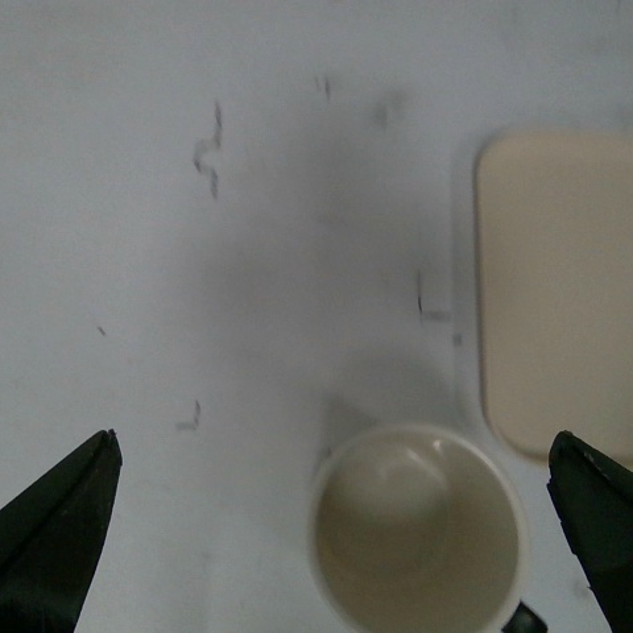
Q1. distance from camera to the mug @ <417, 526>?
1: 17.7 centimeters
2: 29.2 centimeters
3: 48.1 centimeters
4: 79.3 centimeters
A1. 2

Q2. Align with the mug @ <417, 526>: left or right?
1: left
2: right
A2. 2

Q3. I'd like to know the vertical offset, gripper frame, from my fingers' line to the mug @ <417, 526>.
1: 17.4 centimeters down
2: 17.4 centimeters up
A3. 1

